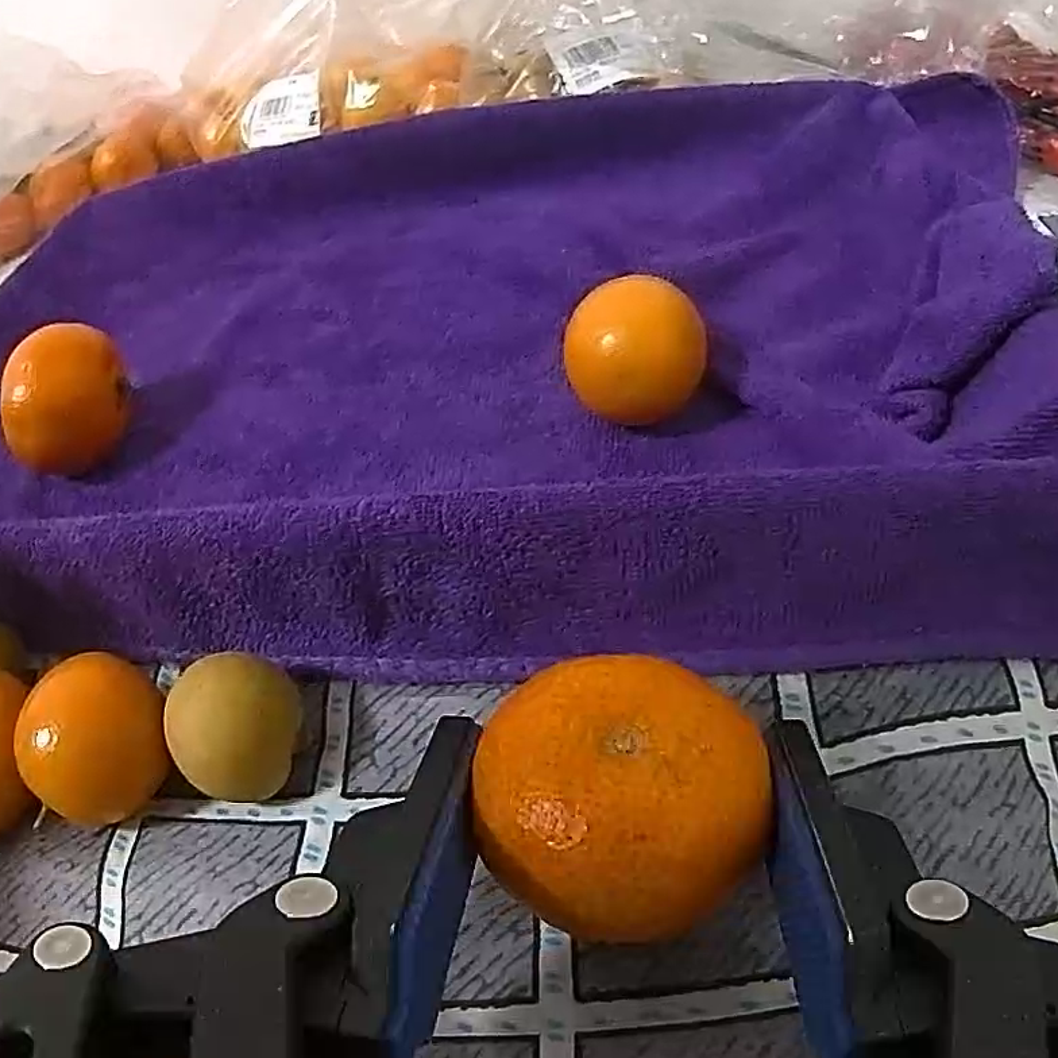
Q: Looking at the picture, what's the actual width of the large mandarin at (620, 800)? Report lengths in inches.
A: 1.5 inches.
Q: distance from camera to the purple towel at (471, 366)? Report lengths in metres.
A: 0.211 metres.
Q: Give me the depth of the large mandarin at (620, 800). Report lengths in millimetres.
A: 93 millimetres.
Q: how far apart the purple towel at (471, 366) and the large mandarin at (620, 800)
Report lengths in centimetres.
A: 14.4 centimetres.
